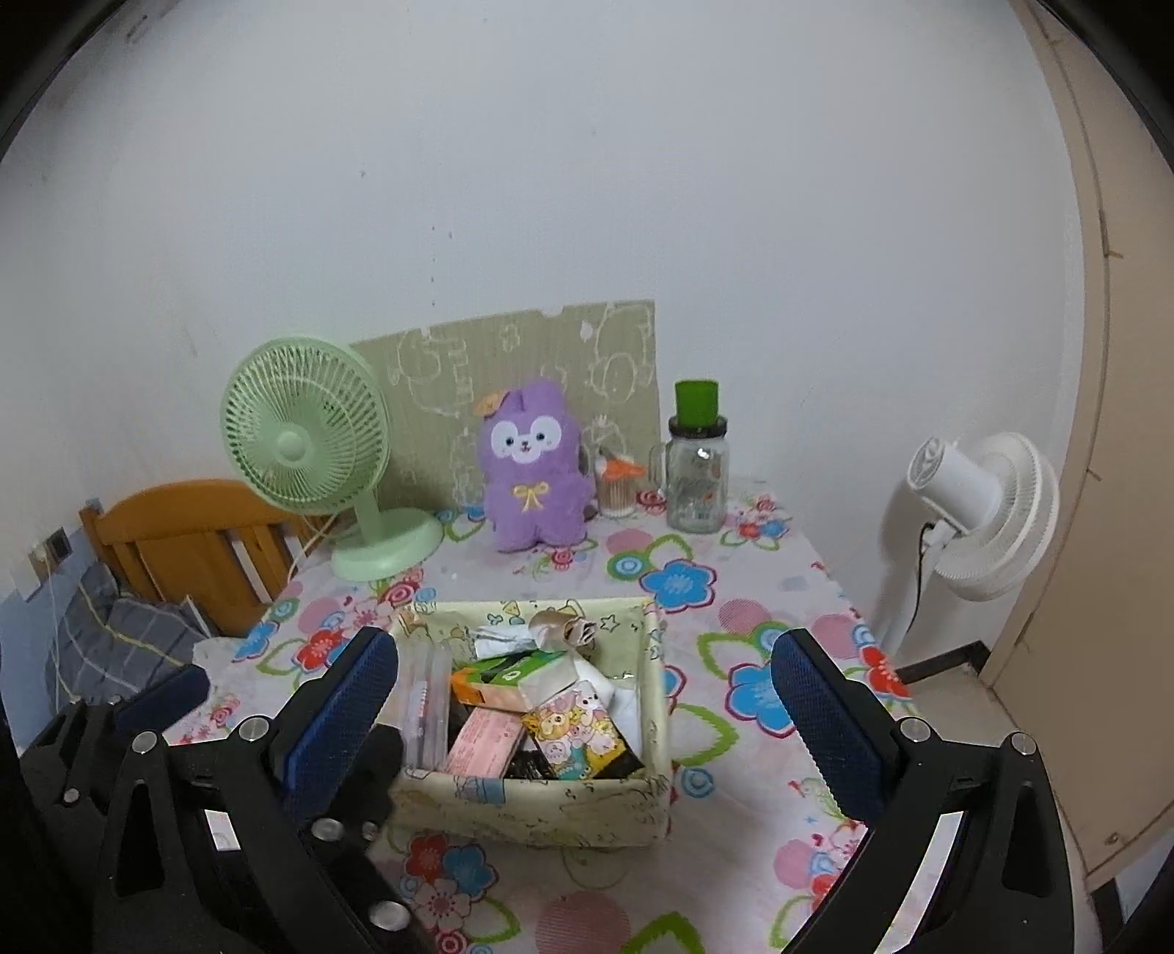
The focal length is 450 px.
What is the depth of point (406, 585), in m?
0.518
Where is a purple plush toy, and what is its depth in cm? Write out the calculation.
Location: (527, 445)
Edges: (525, 387), (544, 543)
Apparent size = √((544 - 525)² + (543 - 387)²) = 157 px
Physical size ≈ 21.0 cm
Distance = focal length × physical size / apparent size = 450 × 21.0 / 157 = 60.2 cm
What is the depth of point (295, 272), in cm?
51.3
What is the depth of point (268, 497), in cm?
44.8
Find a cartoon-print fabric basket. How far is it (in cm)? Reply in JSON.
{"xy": [605, 813], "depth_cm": 19.4}
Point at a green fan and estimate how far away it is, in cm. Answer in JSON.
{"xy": [303, 412], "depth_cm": 39.6}
